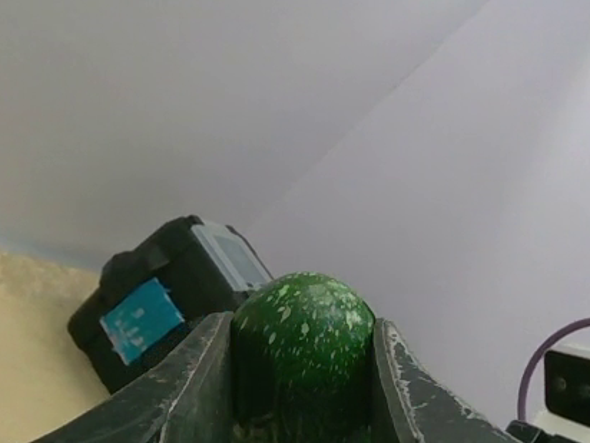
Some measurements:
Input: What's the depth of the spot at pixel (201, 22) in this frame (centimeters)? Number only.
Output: 74.1
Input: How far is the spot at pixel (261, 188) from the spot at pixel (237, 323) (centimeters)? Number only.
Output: 91.3
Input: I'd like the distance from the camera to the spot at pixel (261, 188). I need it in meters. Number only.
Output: 1.047
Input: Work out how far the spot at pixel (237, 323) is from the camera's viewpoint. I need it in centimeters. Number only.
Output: 13.9
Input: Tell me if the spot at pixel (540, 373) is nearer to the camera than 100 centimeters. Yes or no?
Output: yes
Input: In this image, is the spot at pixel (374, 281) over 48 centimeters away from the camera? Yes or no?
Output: yes
